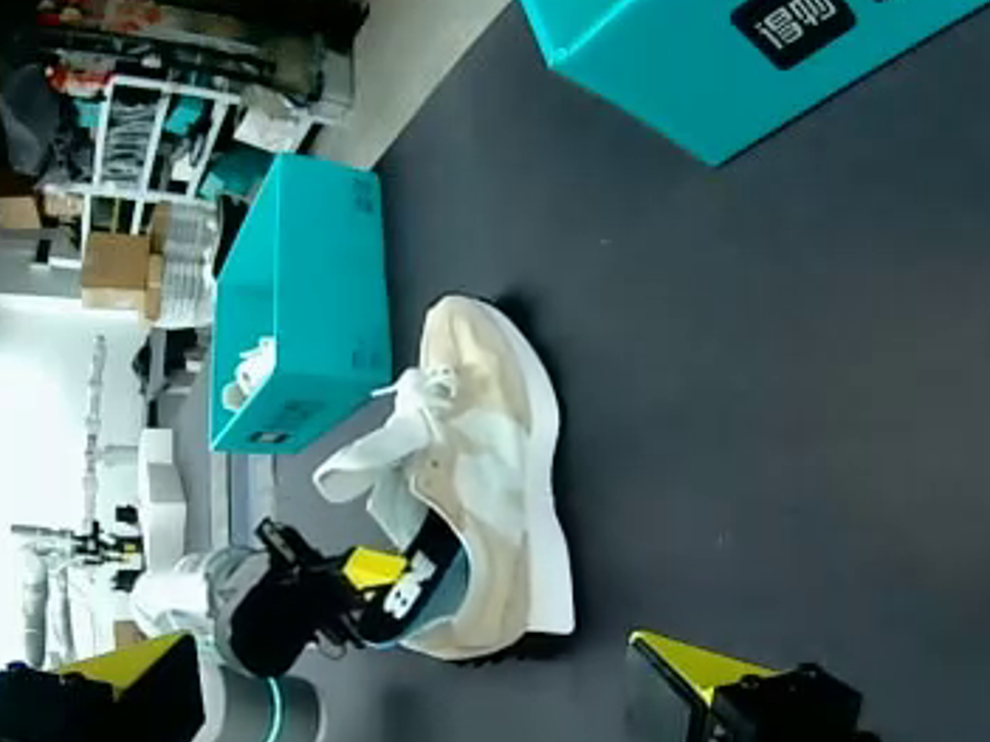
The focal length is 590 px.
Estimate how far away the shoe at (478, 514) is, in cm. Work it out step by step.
Actual span ~ 20.7 cm
Edge pixels: (404, 378), (543, 633)
Apparent span = sqrt((543 - 404)**2 + (633 - 378)**2) = 290 px
Distance = focal length * actual span / apparent span = 590 * 20.7 / 290 = 42.1 cm
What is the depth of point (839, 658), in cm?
22.7
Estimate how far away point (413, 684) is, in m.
0.59
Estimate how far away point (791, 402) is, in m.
0.27
